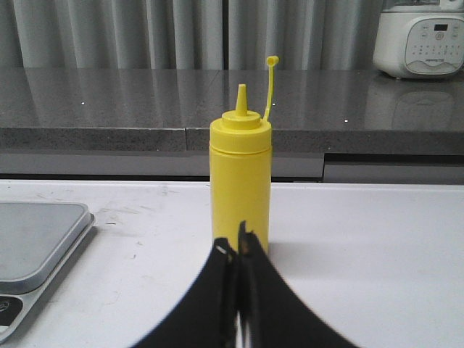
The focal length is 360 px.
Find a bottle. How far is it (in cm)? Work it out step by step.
Position in the image: (241, 175)
Edge pixels: (210, 151), (272, 154)
Apparent span = sqrt((272 - 210)^2 + (154 - 151)^2) = 62 px
Physical span ≈ 6.0 cm
Distance = focal length * physical span / apparent span = 360 * 6.0 / 62 = 34.8 cm
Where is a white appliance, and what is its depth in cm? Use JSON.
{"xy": [422, 40], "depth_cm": 86.0}
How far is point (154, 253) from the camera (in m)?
0.425
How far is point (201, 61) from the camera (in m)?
1.176
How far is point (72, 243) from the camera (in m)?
0.404
